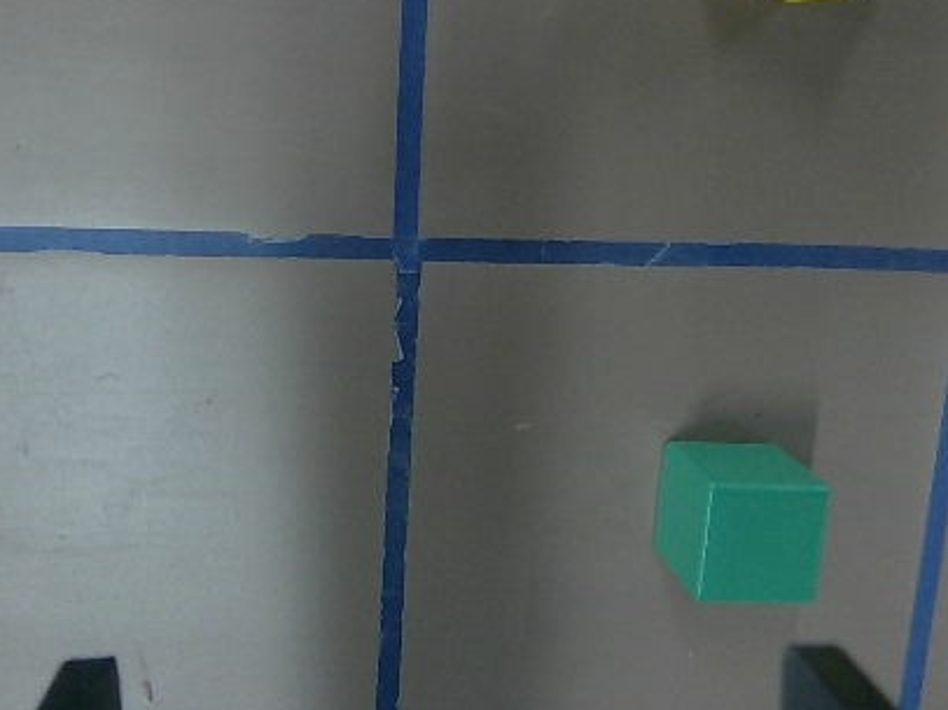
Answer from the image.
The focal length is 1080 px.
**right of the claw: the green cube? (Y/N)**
Y

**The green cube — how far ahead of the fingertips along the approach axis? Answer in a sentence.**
The green cube is 0.249 metres ahead.

